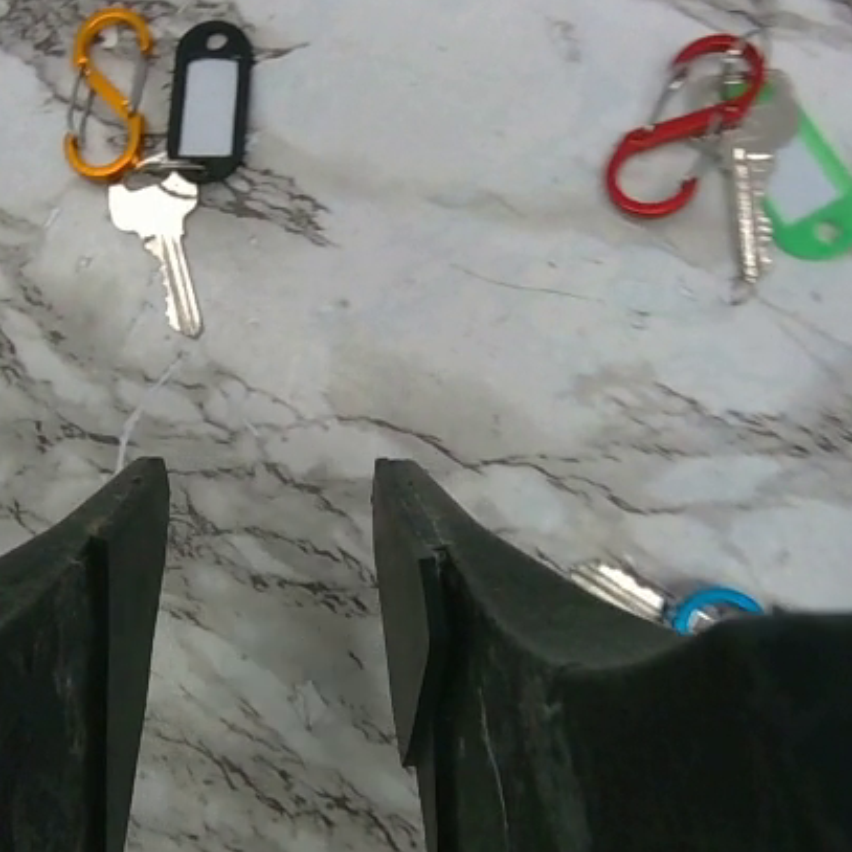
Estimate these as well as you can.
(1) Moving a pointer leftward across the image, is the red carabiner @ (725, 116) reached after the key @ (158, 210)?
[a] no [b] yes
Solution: [a] no
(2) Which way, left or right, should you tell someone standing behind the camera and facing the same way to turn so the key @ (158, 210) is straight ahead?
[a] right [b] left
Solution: [b] left
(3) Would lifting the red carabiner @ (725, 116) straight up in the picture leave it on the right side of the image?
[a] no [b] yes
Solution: [b] yes
